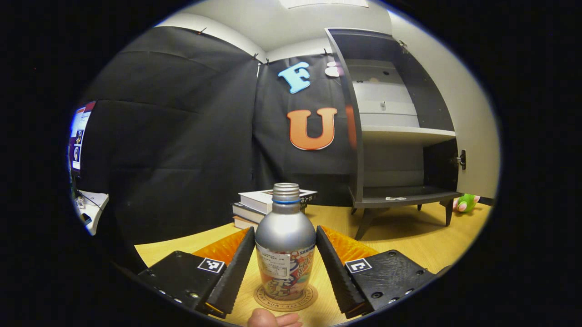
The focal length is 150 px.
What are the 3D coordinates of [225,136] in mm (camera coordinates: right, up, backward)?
(-382, 194, -786)

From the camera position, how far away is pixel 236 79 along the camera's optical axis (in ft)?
2.63

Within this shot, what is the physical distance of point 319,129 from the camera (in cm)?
80.3

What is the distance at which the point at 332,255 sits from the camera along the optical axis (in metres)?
0.08

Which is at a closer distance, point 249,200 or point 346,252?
point 346,252

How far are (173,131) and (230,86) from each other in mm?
495

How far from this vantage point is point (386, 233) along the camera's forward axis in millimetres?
304

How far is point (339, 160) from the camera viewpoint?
742 millimetres

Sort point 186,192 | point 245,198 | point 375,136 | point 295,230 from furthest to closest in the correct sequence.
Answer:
point 186,192
point 245,198
point 375,136
point 295,230

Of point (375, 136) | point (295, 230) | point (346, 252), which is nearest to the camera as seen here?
point (346, 252)

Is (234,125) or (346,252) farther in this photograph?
(234,125)

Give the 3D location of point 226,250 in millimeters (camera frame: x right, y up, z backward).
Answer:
(-51, -77, -89)

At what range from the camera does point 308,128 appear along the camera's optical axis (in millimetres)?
826

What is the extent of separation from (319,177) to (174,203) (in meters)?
0.82

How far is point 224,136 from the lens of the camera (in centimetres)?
78.6

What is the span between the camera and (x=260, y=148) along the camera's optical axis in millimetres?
909

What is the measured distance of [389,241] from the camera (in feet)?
0.84

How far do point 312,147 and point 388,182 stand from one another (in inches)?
18.25

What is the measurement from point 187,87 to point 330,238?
974 mm

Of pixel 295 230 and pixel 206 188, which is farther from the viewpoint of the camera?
pixel 206 188

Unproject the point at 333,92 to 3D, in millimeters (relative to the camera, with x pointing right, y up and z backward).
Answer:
(281, 533, -798)

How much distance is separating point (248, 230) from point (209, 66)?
1.06m

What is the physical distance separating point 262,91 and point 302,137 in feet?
1.72
